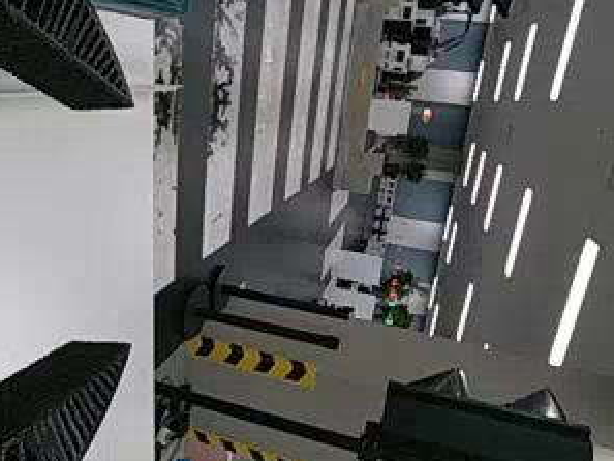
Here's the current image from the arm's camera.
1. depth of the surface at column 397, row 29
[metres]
8.397 m
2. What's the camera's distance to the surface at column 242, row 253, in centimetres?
339.1 cm
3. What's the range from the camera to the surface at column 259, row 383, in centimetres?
263.2 cm
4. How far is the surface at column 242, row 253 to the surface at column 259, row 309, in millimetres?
443 mm
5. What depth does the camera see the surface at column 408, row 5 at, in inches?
323.2 in
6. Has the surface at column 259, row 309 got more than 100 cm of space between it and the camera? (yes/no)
Yes
